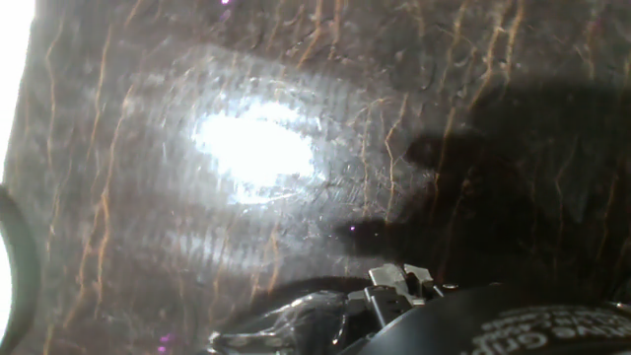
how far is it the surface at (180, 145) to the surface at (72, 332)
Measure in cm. 18.9 centimeters.
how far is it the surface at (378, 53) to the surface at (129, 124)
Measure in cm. 21.7 centimeters.
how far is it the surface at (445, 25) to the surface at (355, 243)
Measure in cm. 19.7 centimeters.
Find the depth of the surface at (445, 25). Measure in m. 0.372 meters.
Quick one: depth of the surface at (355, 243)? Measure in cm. 38.4 centimeters.
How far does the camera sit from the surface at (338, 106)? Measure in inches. 14.8 inches.
